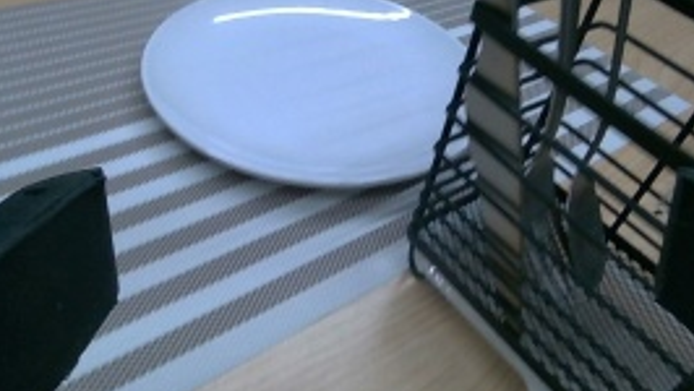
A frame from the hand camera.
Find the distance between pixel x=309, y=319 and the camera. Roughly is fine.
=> approx. 9 in
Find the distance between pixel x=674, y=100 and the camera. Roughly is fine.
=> approx. 16 in
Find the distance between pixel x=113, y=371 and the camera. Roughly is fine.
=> approx. 8 in
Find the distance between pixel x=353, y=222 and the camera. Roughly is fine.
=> approx. 11 in
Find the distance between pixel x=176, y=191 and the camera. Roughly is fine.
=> approx. 11 in
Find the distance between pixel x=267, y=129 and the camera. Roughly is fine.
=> approx. 12 in
